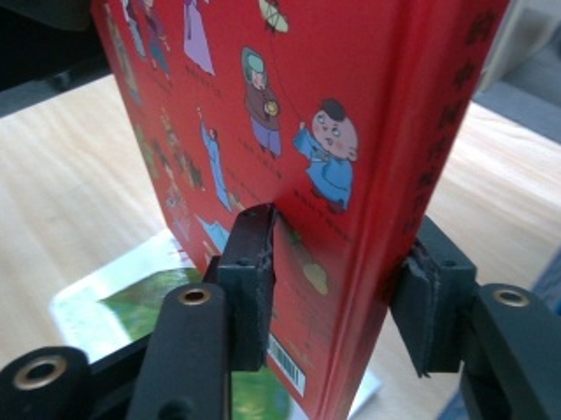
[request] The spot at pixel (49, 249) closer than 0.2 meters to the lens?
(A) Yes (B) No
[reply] B
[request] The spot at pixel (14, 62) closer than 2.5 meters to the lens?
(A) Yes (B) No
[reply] A
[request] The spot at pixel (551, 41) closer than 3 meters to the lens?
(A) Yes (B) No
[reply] A
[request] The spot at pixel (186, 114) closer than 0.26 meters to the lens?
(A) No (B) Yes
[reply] B
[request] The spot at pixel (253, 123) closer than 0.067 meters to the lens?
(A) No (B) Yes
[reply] A
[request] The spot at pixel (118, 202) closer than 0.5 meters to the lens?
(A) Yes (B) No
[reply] A
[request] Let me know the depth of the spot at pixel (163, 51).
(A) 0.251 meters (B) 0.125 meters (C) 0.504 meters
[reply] B
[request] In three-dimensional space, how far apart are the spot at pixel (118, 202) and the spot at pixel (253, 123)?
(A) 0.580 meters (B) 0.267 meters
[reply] B
